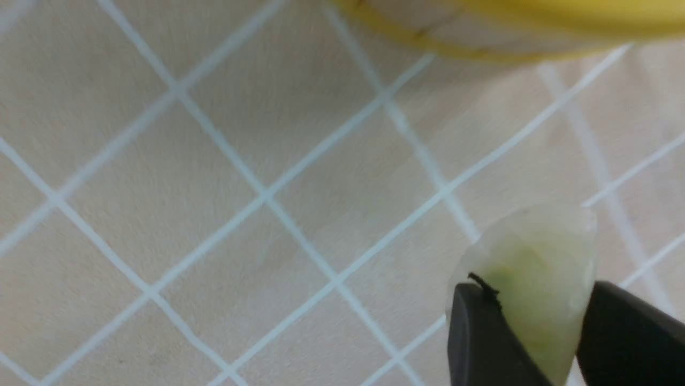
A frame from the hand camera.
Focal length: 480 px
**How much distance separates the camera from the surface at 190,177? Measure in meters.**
About 0.145 meters.

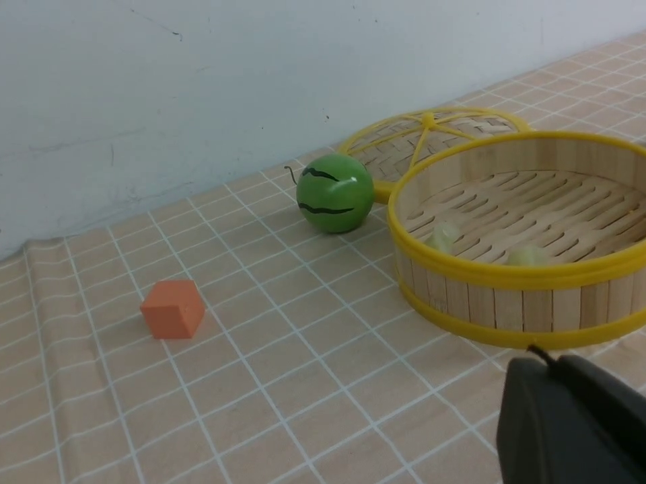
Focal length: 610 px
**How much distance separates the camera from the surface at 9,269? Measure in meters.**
About 0.666 meters.

